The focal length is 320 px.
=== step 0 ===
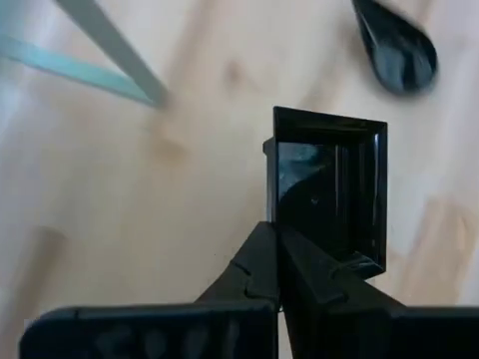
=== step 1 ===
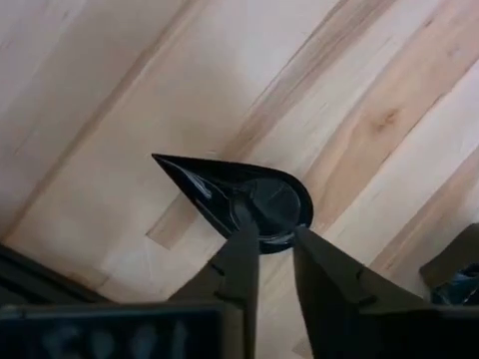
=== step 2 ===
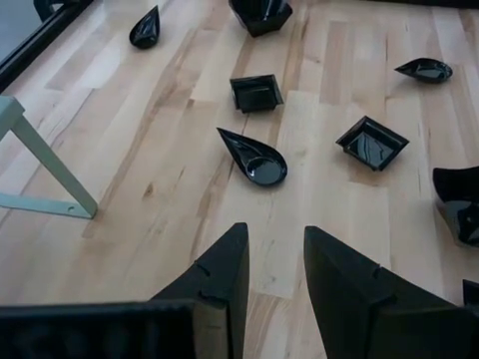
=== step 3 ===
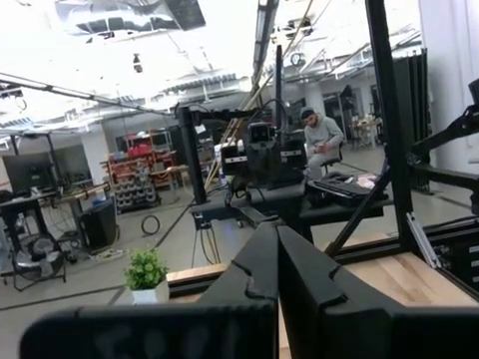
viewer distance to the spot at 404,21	408 cm
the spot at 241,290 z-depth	6 cm
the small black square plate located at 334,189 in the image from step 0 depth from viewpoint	13 cm
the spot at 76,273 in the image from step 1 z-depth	18 cm
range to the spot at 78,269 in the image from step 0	24 cm
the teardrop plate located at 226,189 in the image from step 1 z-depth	17 cm
